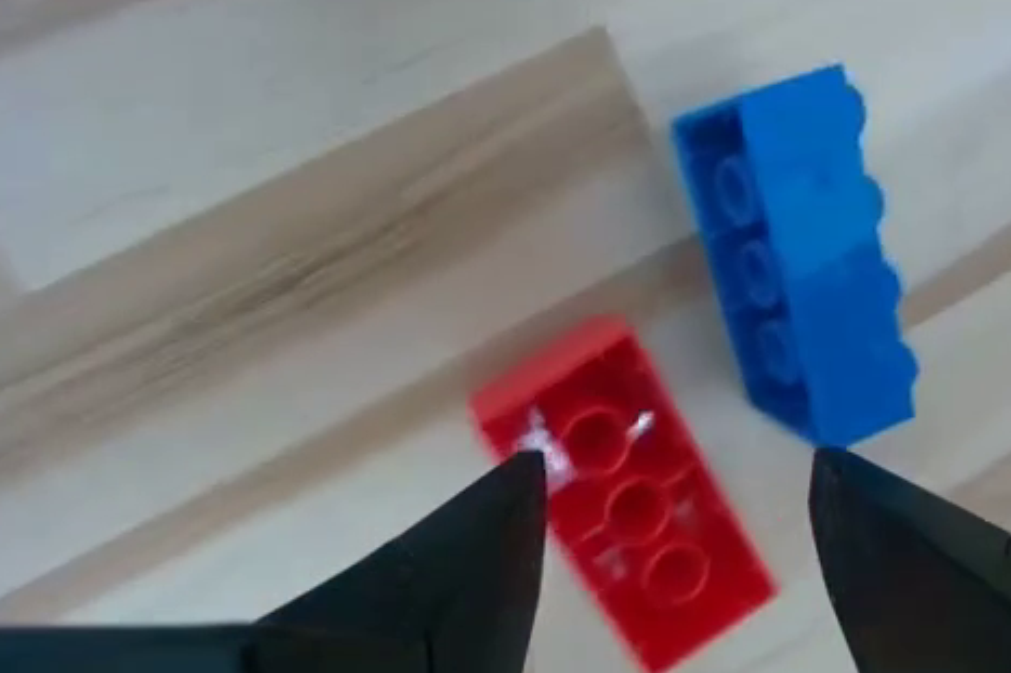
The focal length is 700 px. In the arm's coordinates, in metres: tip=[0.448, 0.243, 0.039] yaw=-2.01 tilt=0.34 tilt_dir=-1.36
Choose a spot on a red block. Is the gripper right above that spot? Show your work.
Red block: at (644, 522)
Going straight down, the gripper lands at: (645, 447)
Gap right in the picture ≈ 0.001 m
Gap up in the picture ≈ -0.015 m
Picture right, in the arm's axes = (cos(yaw), sin(yaw)) = (cos(-2.01), sin(-2.01)) = (-0.425, -0.905)
Picture up, in the arm's axes = (-sin(yaw), cos(yaw)) = (0.905, -0.425)
Move = gap right × picture right + gap up × picture up = 0.001 × (-0.425, -0.905) + (-0.015) × (0.905, -0.425) = (-0.014, 0.005) m
Goal = tip + move = (0.448, 0.243) + (-0.014, 0.005) = (0.434, 0.248) m
Distance to move = √((-0.014)² + 0.005²) = 0.015 m
Lined up (within 0.02 m)? 0.015 < 0.02, so yes
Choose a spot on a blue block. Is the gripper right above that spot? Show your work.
Blue block: at (784, 191)
Going straight down, the gripper lands at: (645, 447)
Gap right in the picture ≈ 0.019 m
Gap up in the picture ≈ 0.044 m
Picture right, in the arm's axes = (cos(yaw), sin(yaw)) = (cos(-2.01), sin(-2.01)) = (-0.425, -0.905)
Picture up, in the arm's axes = (-sin(yaw), cos(yaw)) = (0.905, -0.425)
Move = gap right × picture right + gap up × picture up = 0.019 × (-0.425, -0.905) + 0.044 × (0.905, -0.425) = (0.032, -0.036) m
Goal = tip + move = (0.448, 0.243) + (0.032, -0.036) = (0.480, 0.207) m
Distance to move = √(0.032² + (-0.036)²) = 0.048 m
Lined up (within 0.02 m)? 0.048 ≥ 0.02, so no
